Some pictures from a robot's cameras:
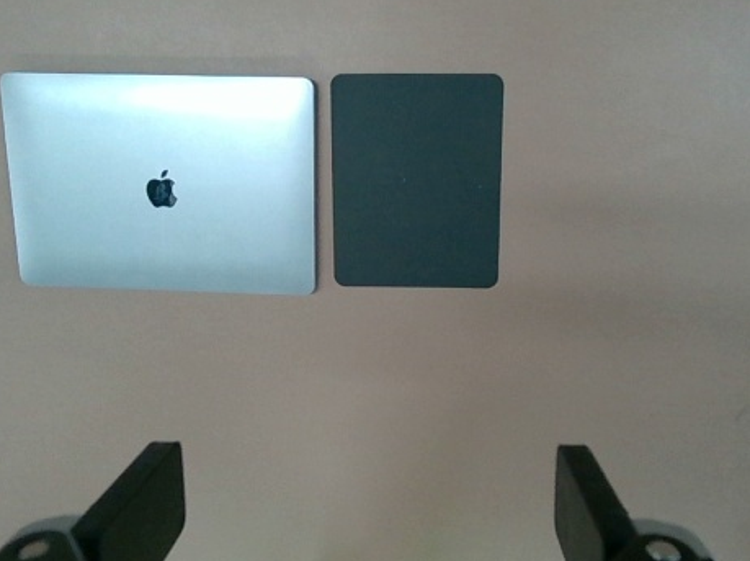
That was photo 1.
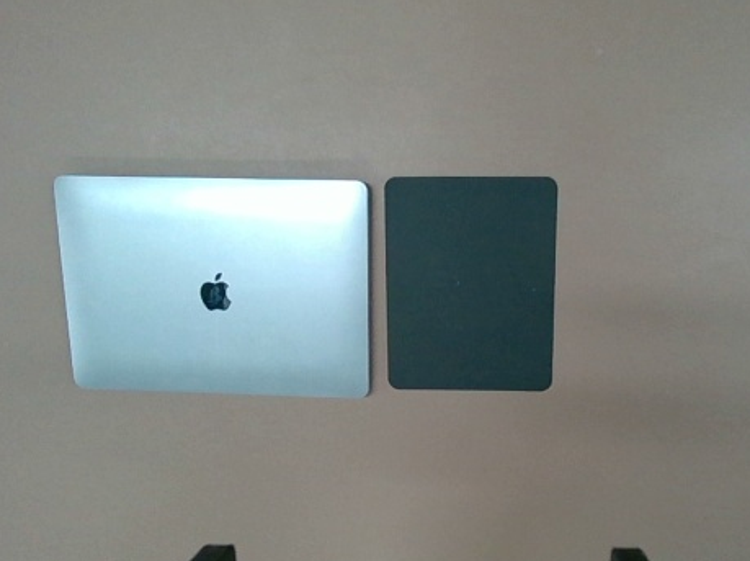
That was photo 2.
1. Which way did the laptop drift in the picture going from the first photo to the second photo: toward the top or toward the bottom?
toward the bottom
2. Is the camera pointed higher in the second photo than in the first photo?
yes
